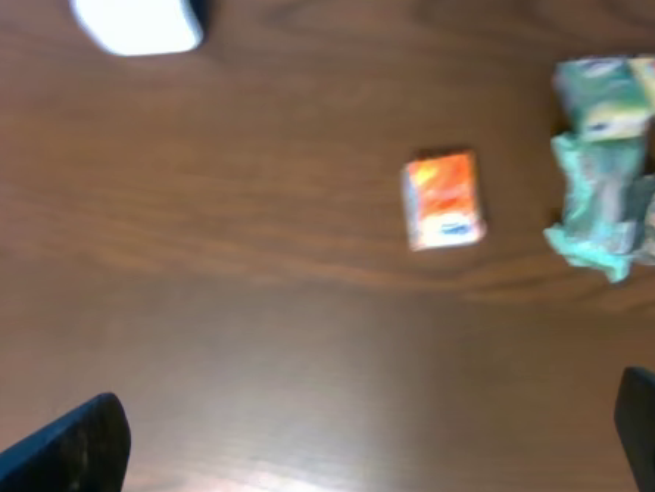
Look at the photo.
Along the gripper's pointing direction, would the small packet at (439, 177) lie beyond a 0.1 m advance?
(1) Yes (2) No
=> (1) Yes
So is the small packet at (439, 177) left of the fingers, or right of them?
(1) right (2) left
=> (1) right
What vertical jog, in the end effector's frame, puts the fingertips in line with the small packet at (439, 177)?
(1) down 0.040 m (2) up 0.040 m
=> (1) down 0.040 m
